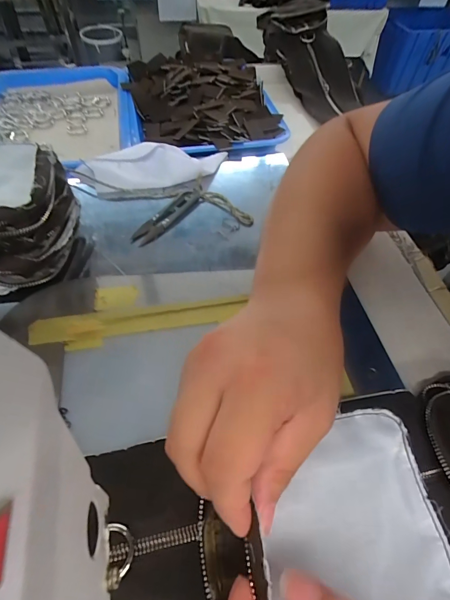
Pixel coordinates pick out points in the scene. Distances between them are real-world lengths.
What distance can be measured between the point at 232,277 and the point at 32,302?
0.619 ft

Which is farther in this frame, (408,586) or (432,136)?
(432,136)

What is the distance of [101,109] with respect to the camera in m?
0.547

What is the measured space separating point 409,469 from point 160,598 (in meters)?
0.170

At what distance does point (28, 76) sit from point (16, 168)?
37.5 cm

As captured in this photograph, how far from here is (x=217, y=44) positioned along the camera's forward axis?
0.703 m

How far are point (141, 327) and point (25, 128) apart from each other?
0.406 meters

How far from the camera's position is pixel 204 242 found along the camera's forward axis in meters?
0.369

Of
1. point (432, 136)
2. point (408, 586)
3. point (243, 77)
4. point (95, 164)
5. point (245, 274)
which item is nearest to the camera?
point (408, 586)

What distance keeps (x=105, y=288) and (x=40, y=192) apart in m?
0.097

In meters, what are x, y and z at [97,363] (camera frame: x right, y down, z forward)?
(-0.105, 0.052, 0.280)

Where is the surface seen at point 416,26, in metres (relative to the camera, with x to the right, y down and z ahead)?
(1.096, -1.566, 1.950)

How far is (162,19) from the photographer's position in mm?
1962

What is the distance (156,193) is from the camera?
409 mm

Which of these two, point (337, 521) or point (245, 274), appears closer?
point (337, 521)

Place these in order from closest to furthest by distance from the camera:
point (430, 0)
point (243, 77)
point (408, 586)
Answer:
point (408, 586)
point (243, 77)
point (430, 0)

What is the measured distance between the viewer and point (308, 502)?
0.190 m

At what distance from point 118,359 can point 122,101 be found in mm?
430

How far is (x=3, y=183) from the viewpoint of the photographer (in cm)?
30.2

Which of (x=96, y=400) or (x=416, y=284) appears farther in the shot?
(x=416, y=284)

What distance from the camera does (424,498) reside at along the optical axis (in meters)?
0.213

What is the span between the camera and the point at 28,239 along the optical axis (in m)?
0.295

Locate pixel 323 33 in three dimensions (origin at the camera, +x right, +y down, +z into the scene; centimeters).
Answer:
(18.4, -49.7, 63.5)
